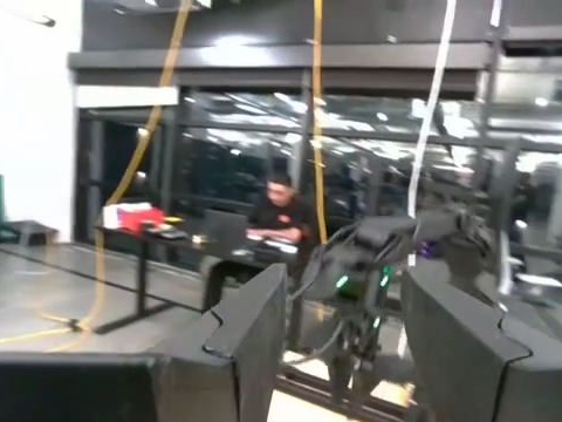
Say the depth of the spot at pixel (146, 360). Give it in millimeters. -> 36
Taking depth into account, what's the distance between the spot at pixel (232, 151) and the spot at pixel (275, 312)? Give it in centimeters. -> 414.1
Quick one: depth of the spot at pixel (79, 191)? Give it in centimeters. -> 502.7
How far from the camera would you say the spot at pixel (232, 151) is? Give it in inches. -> 163.0
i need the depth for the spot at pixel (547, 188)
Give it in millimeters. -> 3029
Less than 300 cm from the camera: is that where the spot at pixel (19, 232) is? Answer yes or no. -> No
